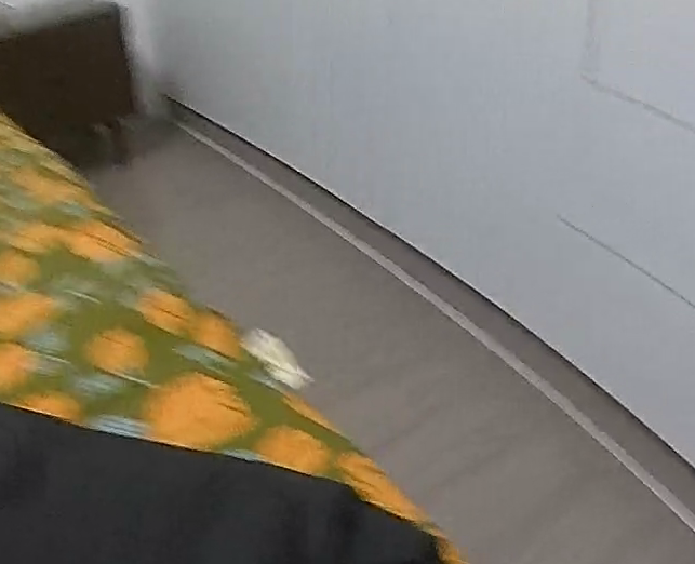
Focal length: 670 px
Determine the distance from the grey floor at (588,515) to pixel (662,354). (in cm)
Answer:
Around 25.1 cm.
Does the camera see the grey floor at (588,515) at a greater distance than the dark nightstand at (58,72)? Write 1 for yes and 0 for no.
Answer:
0
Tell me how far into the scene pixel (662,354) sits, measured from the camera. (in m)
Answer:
Around 0.859 m.
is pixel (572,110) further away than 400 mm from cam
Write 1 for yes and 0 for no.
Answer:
1
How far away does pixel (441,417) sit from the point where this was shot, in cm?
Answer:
Around 103.5 cm.
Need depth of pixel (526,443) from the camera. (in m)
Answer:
Around 0.988 m.
